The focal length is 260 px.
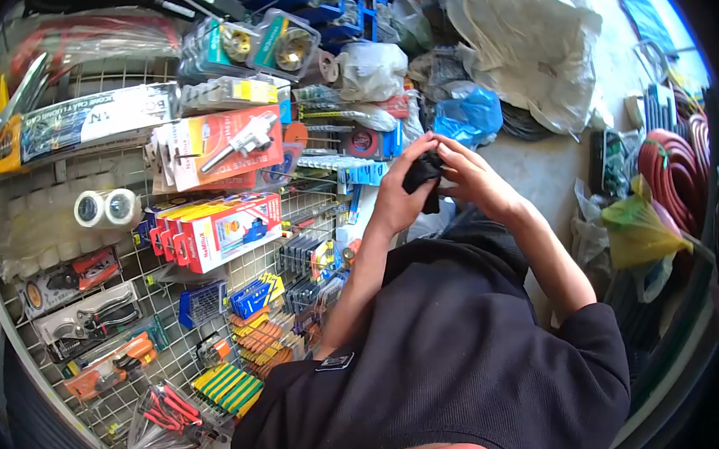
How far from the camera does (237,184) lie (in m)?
0.52

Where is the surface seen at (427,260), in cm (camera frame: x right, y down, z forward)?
(11.4, 6.0, 42.0)

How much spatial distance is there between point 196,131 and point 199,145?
0.086 feet

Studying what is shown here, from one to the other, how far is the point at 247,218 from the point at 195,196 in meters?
0.17

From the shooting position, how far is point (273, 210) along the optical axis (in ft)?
1.52

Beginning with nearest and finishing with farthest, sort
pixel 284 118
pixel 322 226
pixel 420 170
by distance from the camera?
pixel 420 170
pixel 284 118
pixel 322 226

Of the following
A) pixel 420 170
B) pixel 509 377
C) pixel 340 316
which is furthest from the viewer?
pixel 340 316

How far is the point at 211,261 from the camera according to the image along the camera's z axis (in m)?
0.35

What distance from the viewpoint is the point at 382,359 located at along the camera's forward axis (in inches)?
8.98

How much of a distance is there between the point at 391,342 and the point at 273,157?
1.333 ft

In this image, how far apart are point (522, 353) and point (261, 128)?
0.50 metres

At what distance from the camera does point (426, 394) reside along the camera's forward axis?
17.5 centimetres

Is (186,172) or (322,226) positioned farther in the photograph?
(322,226)

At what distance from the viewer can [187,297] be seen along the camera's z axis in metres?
0.47

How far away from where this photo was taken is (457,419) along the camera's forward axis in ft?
0.47

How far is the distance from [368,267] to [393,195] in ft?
0.40

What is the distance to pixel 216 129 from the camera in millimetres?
386

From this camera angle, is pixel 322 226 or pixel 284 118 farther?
pixel 322 226

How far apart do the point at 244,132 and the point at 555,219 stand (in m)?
1.52

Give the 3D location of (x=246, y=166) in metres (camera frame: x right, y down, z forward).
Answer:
(-0.213, -0.111, 0.447)

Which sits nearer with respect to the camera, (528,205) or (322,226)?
(528,205)

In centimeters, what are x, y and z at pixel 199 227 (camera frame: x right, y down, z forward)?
(-23.3, 0.3, 32.6)

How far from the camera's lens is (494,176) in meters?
0.30
